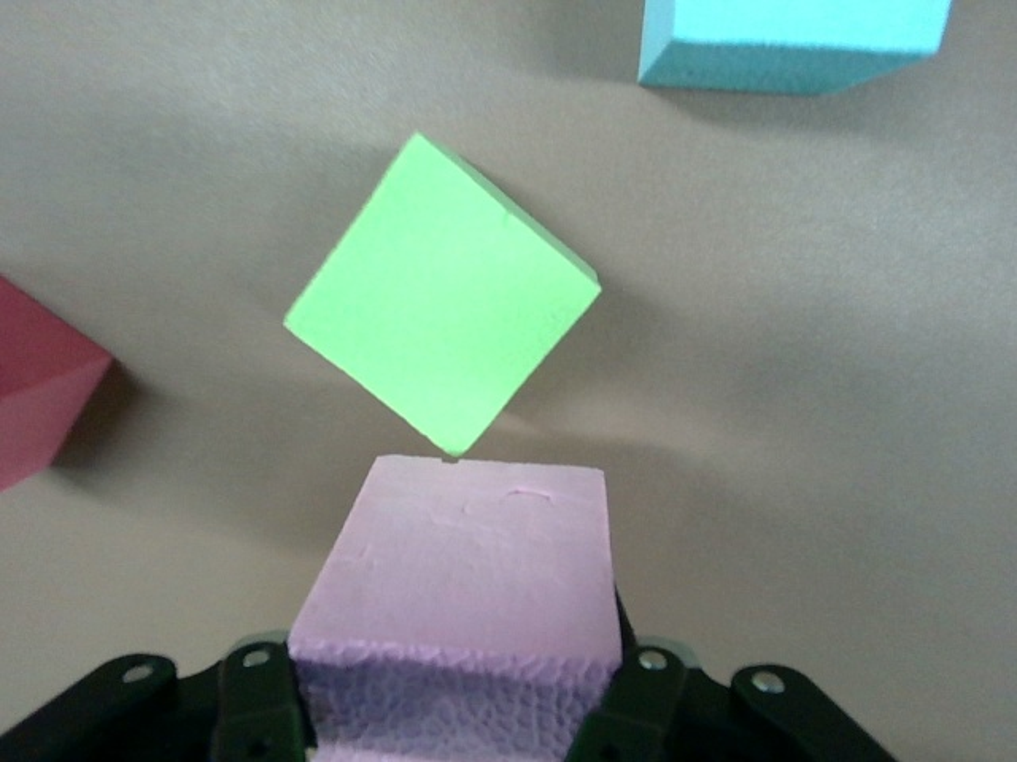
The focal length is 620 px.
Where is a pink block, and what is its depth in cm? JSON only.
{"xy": [461, 589], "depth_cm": 12.1}
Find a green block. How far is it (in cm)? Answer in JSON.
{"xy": [442, 334], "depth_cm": 15.9}
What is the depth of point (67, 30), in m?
0.197
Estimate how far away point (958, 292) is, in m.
0.206
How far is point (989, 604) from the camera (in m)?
0.240
